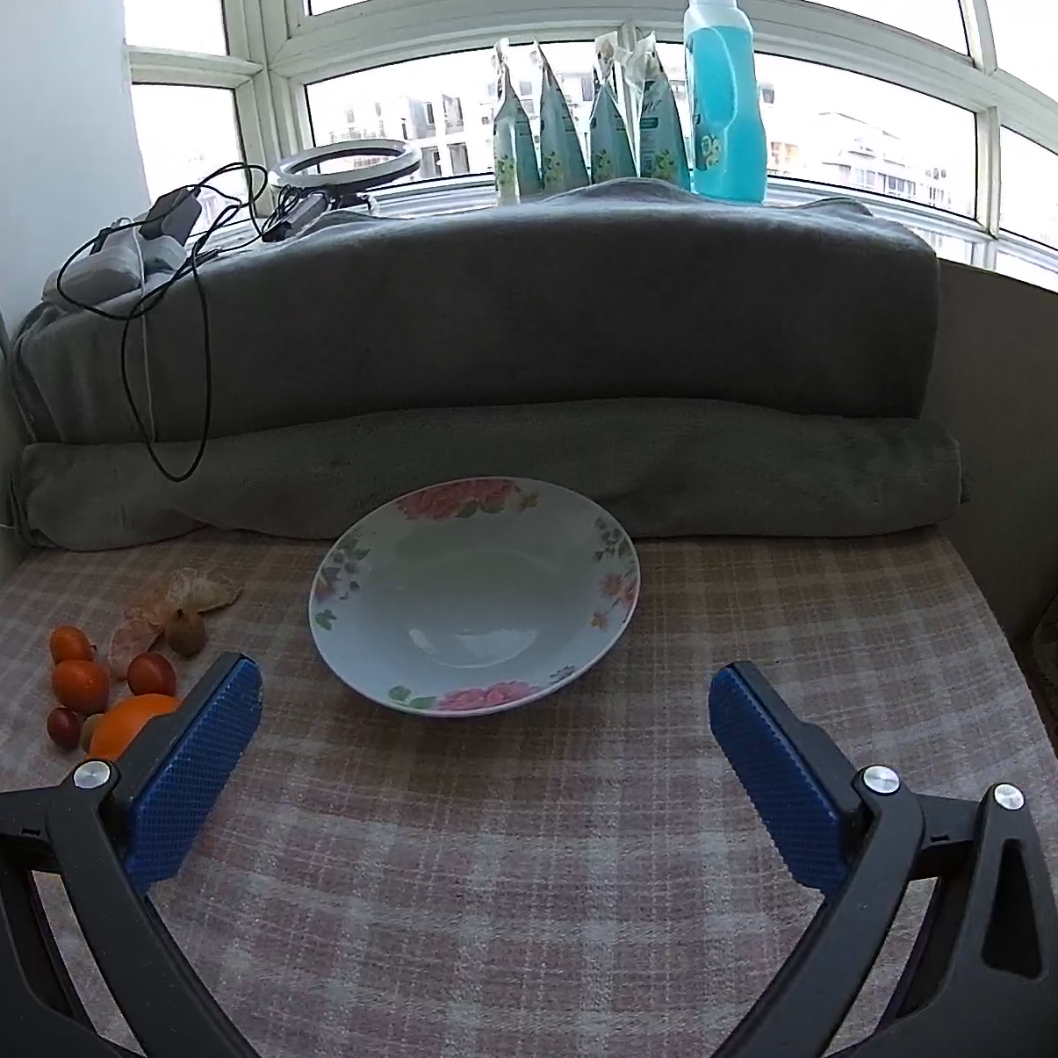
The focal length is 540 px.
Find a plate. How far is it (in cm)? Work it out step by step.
Location: (471, 597)
Endpoints: (310, 620), (639, 573)
Apparent size = √((639 − 310)² + (620 − 573)²) = 332 px
True size ≈ 17.5 cm
Depth = focal length × true size / apparent size = 540 × 17.5 / 332 = 28.5 cm
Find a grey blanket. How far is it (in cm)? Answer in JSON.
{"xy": [671, 466], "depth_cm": 32.2}
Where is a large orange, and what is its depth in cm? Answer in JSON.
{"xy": [134, 712], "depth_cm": 20.6}
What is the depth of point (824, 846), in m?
0.057
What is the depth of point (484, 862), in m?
0.189
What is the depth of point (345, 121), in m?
0.893
